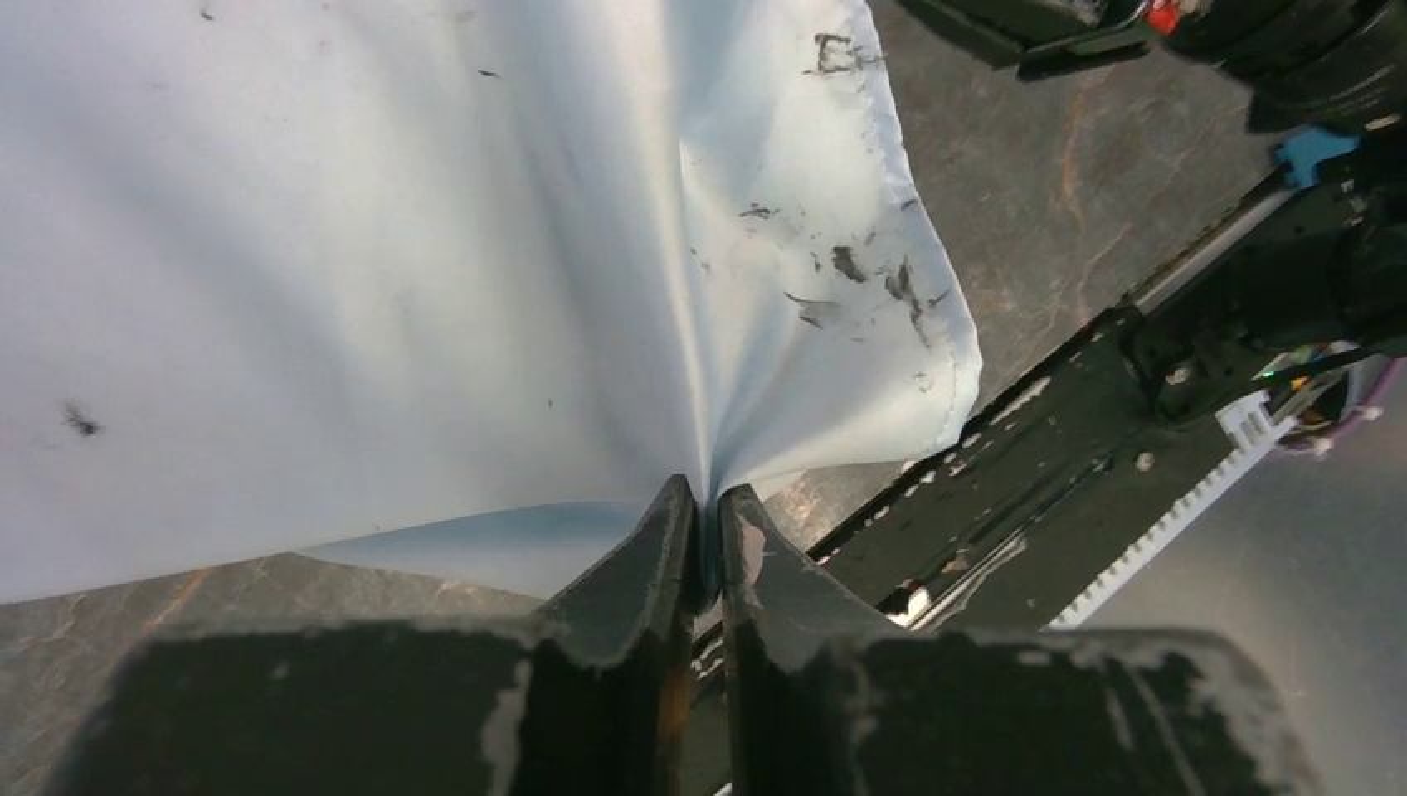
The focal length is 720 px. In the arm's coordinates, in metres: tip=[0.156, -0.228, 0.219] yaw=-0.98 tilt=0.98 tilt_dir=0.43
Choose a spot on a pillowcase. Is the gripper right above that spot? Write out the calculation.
Pillowcase: pixel (415, 249)
Going straight down, the gripper lands at: (615, 471)
Gap right in the picture: about -0.069 m
Gap up in the picture: about 0.067 m
Picture right, in the arm's axes = (cos(yaw), sin(yaw)) = (cos(-0.98), sin(-0.98)) = (0.557, -0.830)
Picture up, in the arm's axes = (-sin(yaw), cos(yaw)) = (0.830, 0.557)
Move = gap right * picture right + gap up * picture up = -0.069 * (0.557, -0.830) + 0.067 * (0.830, 0.557) = (0.017, 0.095) m
New position = tip + move = (0.156, -0.228) + (0.017, 0.095) = (0.173, -0.133) m
Distance to move = sqrt(0.017^2 + 0.095^2) = 0.097 m
Lined up (within 0.02 m)? 0.097 >= 0.02, so no
